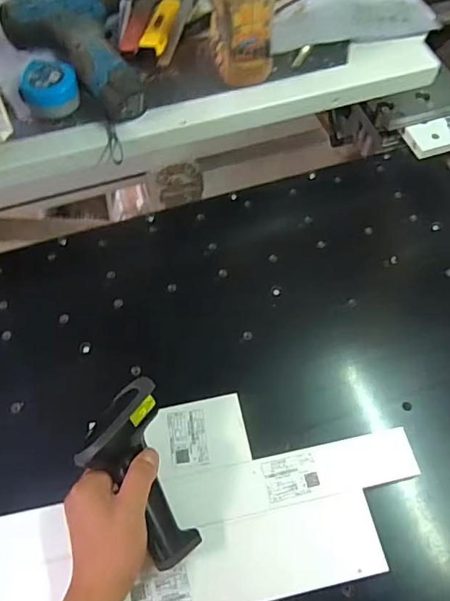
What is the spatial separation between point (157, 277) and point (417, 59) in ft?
1.49

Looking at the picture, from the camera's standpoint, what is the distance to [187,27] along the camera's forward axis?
64.8cm

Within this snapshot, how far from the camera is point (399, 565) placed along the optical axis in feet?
1.60

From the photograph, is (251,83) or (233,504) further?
(251,83)

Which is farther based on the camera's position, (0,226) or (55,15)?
(0,226)

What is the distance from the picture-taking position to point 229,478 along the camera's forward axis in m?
0.50

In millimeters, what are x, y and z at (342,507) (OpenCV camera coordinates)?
(118, 208, 484)

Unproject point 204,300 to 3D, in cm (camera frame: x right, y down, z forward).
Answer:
(-2.6, 0.1, 63.0)

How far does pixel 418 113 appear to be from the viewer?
74.8 cm

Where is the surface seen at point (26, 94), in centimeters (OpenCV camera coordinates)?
(-23.2, -24.0, 56.6)

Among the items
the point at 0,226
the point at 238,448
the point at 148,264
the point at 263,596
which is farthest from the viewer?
the point at 0,226

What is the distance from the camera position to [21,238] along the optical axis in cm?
112.6

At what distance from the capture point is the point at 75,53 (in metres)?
0.57

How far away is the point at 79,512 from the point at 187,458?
127mm

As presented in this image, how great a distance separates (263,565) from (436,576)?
17.9 centimetres

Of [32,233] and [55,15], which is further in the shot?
[32,233]

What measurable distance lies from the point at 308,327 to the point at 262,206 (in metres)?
0.20

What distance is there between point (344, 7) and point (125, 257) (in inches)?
18.32

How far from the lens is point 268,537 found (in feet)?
1.55

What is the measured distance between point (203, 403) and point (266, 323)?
0.14 metres

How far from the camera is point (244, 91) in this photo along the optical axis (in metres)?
0.60

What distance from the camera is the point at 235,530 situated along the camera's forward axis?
47.3 cm

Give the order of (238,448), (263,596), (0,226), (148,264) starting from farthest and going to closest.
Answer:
(0,226) > (148,264) > (238,448) > (263,596)
